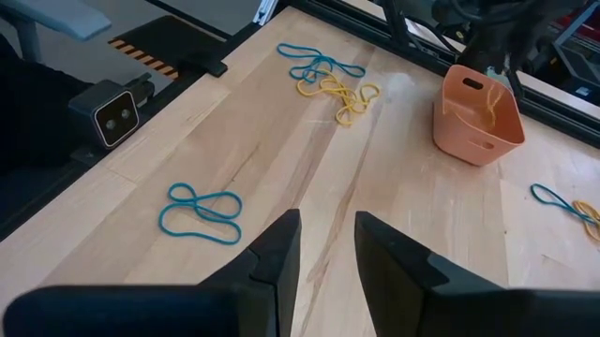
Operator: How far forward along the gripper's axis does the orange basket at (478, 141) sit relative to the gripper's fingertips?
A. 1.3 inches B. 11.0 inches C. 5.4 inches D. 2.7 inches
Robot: B
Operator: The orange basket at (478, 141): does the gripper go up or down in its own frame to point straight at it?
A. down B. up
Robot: A
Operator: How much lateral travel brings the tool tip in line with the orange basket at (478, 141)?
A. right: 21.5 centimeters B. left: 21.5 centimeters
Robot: A
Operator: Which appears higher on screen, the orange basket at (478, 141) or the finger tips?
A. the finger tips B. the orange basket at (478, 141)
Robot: B
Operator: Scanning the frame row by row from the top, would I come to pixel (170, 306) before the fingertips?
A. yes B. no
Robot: B
